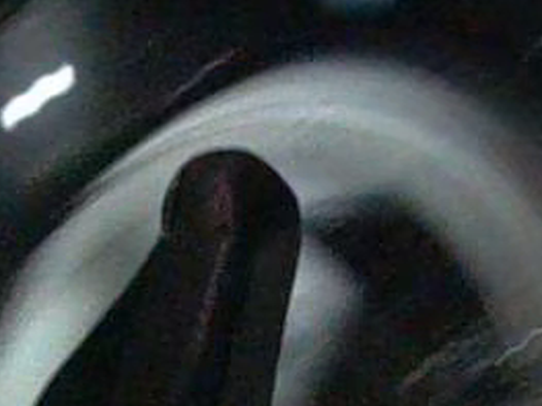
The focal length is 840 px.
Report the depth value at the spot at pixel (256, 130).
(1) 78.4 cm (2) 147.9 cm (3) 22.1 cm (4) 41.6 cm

4

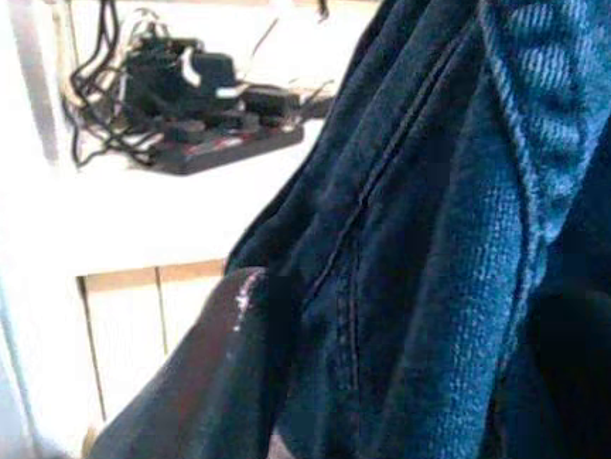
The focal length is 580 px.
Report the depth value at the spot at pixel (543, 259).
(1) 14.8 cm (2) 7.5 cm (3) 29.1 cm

2

